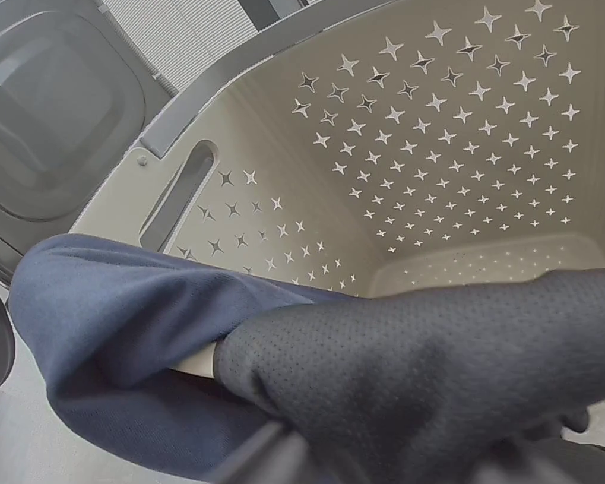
In camera coordinates, the spot at (390, 27) has a depth of 8 in.
Of the spot at (181, 287) and the spot at (288, 81), the one with the larger depth is the spot at (288, 81).
From the viewpoint of this photo, the spot at (597, 253) is 10 in away.
Seen from the camera, the spot at (419, 111) lies at a depth of 10 in.
The real-world distance between the spot at (181, 287) and the spot at (288, 81) is approximately 9 in.
